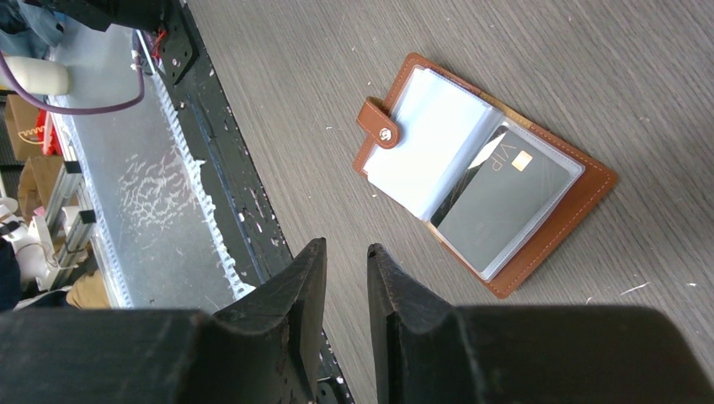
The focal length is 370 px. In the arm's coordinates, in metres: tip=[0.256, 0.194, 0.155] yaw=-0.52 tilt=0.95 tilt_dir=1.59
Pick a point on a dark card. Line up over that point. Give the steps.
Dark card: pixel (497, 206)
Going straight down, the gripper lands at: (458, 215)
Offset right in the image ≈ 0.028 m
Offset up in the image ≈ 0.008 m
Image right, in the arm's axes = (cos(yaw), sin(yaw)) = (cos(-0.52), sin(-0.52)) = (0.868, -0.497)
Image up, in the arm's axes = (-sin(yaw), cos(yaw)) = (0.497, 0.868)
Move = offset right * image right + offset up * image up = 0.028 * (0.868, -0.497) + 0.008 * (0.497, 0.868) = (0.028, -0.007) m
Goal = tip + move = (0.256, 0.194) + (0.028, -0.007) = (0.284, 0.187) m
Length of the move = sqrt(0.028^2 + (-0.007)^2) = 0.029 m
Lined up to begin with (within 0.02 m)? 0.029 >= 0.02, so no
